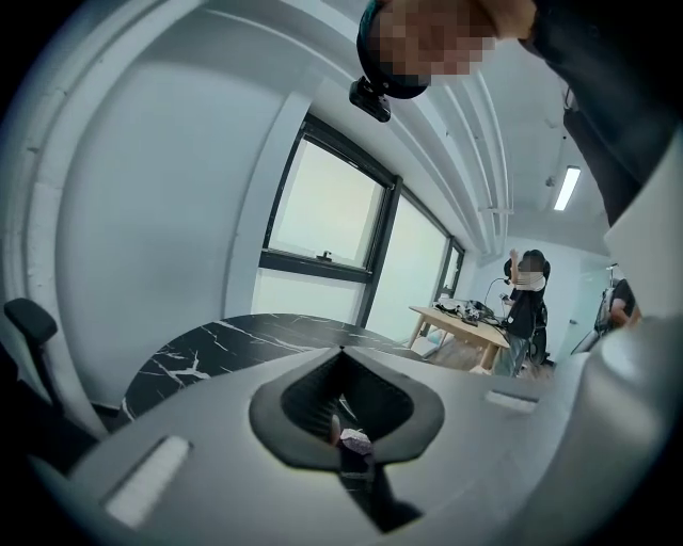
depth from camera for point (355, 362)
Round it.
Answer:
It's 0.09 m away.
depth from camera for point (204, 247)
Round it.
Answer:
It's 0.41 m away.
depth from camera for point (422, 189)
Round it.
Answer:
It's 1.28 m away.
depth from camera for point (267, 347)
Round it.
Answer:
It's 0.39 m away.
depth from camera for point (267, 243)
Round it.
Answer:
It's 0.78 m away.
